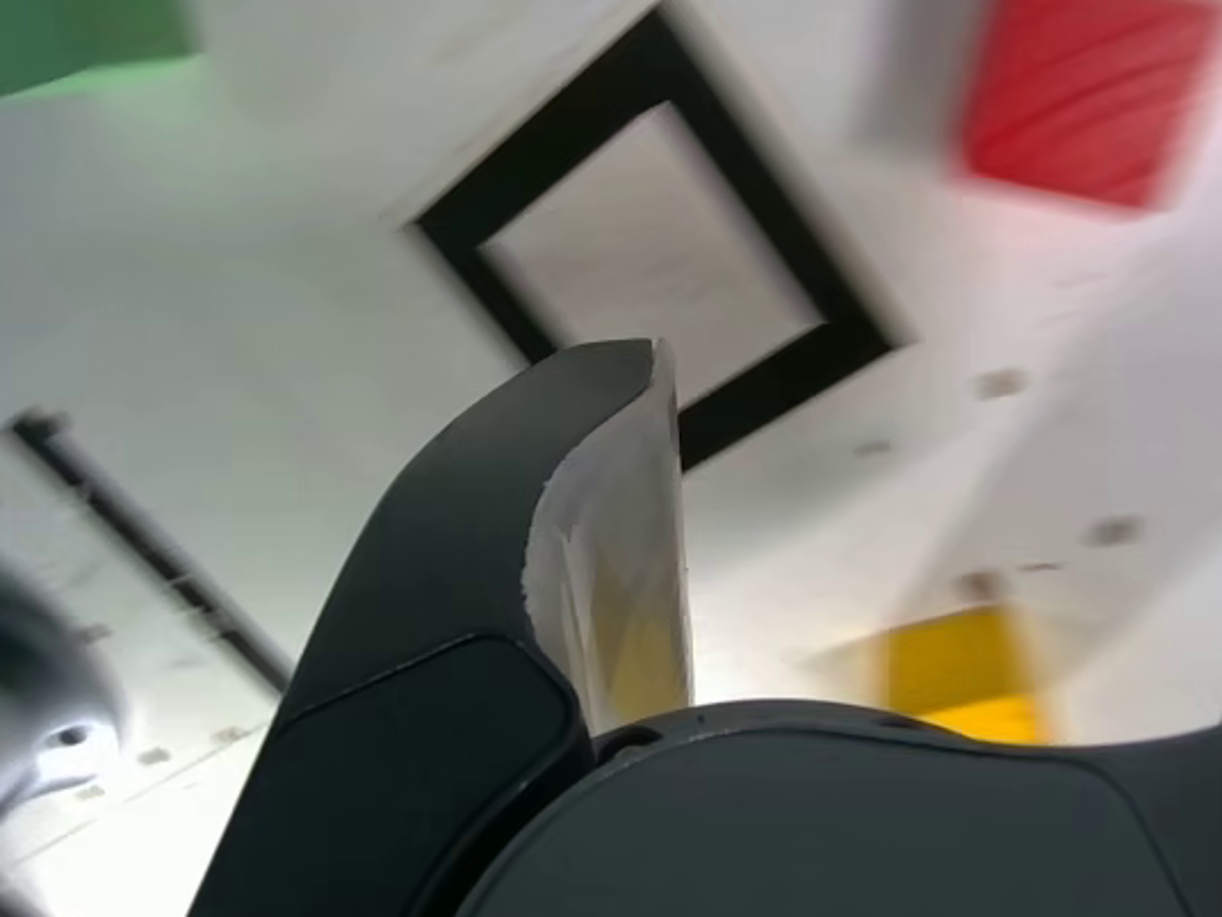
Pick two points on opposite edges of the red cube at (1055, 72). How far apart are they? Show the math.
Real size ~ 3.9 cm
Edge pixels: (981, 55), (1192, 105)
Size in the image = sqrt((1192 - 981)**2 + (105 - 55)**2) = 217 px
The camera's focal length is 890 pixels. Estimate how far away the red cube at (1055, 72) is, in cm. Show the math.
Depth = focal length * real size / size in the image = 890 * 3.9 / 217 = 16.0 cm
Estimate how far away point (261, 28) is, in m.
0.24
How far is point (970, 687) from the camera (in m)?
0.25
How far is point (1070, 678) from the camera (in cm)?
27.2
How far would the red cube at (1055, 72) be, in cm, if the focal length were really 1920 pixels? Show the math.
Depth = focal length * real size / size in the image = 1920 * 3.9 / 217 = 34.5 cm
